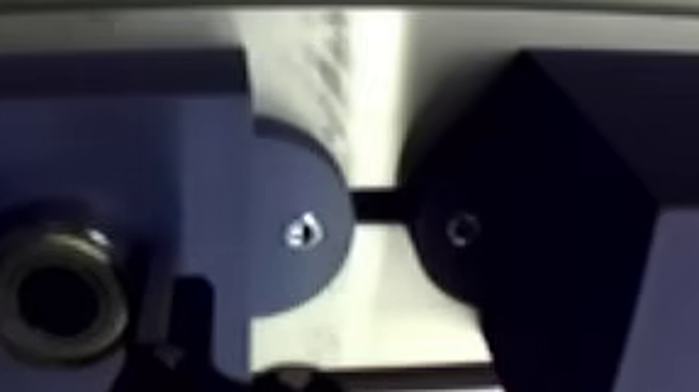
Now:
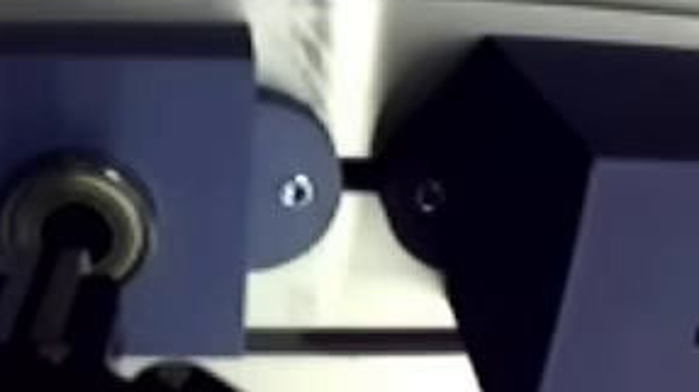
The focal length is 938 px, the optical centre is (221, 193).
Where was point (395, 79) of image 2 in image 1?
[423, 99]
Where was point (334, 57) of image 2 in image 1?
[354, 78]
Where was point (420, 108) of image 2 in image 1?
[450, 130]
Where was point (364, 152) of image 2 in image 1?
[389, 180]
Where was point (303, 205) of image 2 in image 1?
[312, 245]
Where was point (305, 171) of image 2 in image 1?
[313, 209]
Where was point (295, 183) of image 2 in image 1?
[302, 223]
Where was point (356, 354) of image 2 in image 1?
out of view
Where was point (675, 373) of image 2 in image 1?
out of view
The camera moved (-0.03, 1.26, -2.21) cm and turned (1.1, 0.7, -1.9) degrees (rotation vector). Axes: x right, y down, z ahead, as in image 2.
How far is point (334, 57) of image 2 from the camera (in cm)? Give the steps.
Match in image 1: (354, 78)
Lens distortion: small
With the camera's turn undone = (354, 78) rotated by (-1.1, -0.7, 1.9) degrees = (345, 101)
Parallax in y = 101 - 57 = 44 px
Pixels from centre = 101 - 193 = -92 px
Depth = (focal length × move down - pixels from centre × move ahead) / parallax = (938 × 1.26 - (-92) × (-2.21)) / 44 = (1181.88 - 203.32) / 44 = 978.56 / 44 = 22.2 cm
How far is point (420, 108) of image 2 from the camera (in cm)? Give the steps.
Match in image 1: (450, 130)
Lens distortion: small
With the camera's turn undone = (450, 130) rotated by (-1.1, -0.7, 1.9) degrees = (439, 156)
Parallax in y = 156 - 108 = 48 px
Pixels from centre = 156 - 193 = -37 px
Depth = (focal length × move down - pixels from centre × move ahead) / parallax = (938 × 1.26 - (-37) × (-2.21)) / 48 = (1181.88 - 81.77) / 48 = 1100.11 / 48 = 22.9 cm
